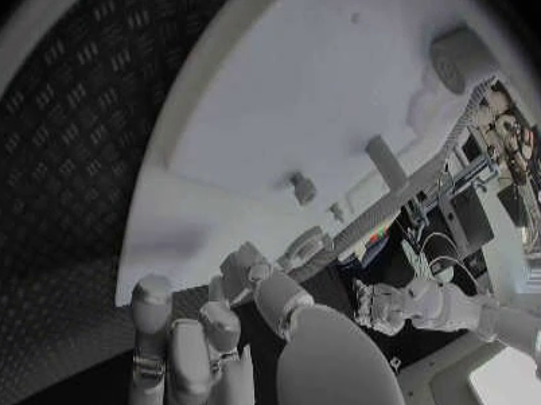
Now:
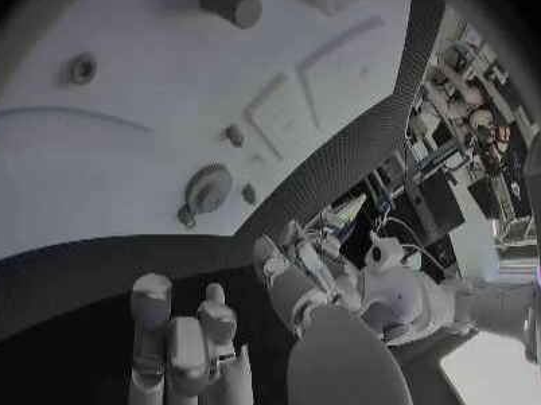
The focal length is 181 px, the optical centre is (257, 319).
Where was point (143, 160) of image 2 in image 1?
[278, 228]
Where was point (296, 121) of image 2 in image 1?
[373, 192]
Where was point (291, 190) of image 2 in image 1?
[350, 228]
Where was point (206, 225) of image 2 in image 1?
hidden
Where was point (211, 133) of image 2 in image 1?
[323, 208]
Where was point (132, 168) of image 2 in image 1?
[270, 234]
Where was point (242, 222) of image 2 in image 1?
[311, 256]
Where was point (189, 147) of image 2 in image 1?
[307, 218]
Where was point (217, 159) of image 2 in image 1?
[317, 222]
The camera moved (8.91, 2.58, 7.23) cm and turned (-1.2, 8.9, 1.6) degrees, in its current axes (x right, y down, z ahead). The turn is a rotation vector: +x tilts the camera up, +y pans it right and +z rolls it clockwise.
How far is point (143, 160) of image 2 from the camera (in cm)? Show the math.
Match in image 1: (278, 228)
Lens distortion: too large to triangulate
Depth by eye ≈ 11.3 cm
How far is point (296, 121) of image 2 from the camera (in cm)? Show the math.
Match in image 1: (373, 192)
Lens distortion: too large to triangulate
Depth by eye ≈ 16.4 cm
